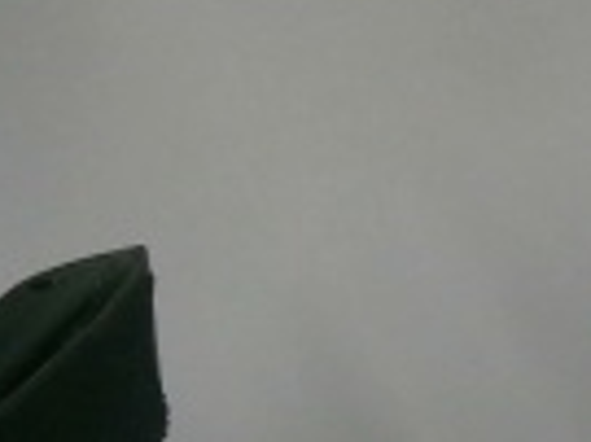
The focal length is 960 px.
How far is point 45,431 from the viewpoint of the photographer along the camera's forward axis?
7.6 cm

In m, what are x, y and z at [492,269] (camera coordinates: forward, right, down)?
(0.194, 0.041, 0.010)

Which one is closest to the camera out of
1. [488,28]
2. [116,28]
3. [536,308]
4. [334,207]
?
[536,308]

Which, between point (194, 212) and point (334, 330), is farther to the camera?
point (194, 212)

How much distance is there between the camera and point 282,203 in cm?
21.6

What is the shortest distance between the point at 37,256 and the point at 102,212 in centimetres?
1.7

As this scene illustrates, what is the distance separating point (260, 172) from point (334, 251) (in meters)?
0.030

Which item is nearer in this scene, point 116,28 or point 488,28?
point 488,28

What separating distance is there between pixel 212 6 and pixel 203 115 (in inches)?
1.62

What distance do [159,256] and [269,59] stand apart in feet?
0.207

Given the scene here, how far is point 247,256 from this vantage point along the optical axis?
0.685 feet

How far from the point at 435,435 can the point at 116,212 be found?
0.301 ft

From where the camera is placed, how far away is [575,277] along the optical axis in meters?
0.189

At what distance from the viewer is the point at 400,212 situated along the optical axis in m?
0.208

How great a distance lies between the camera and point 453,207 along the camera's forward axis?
0.678ft

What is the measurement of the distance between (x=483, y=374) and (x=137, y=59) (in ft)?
0.419

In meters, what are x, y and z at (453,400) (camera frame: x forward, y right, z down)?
(0.178, 0.030, 0.034)

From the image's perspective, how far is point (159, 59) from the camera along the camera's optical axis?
254mm

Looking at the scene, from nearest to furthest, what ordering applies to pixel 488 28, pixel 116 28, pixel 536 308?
1. pixel 536 308
2. pixel 488 28
3. pixel 116 28

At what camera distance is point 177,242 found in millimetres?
215

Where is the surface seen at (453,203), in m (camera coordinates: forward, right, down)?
(0.207, 0.035, -0.004)

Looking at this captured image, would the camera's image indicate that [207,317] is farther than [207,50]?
No

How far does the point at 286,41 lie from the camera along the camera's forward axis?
25.0cm
